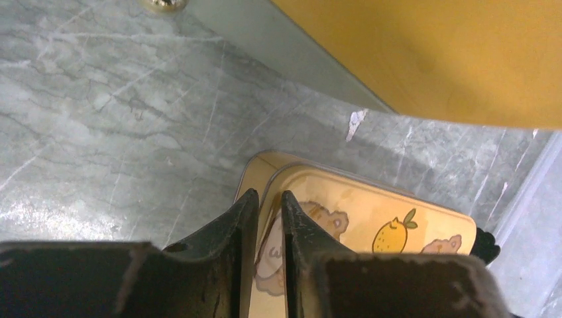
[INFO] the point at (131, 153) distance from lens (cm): 17
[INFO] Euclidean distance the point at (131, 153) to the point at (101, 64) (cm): 5
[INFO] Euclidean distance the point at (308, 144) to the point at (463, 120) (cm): 12
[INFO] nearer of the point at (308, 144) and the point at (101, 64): point at (101, 64)
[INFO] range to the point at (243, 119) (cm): 20
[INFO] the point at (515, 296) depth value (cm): 39
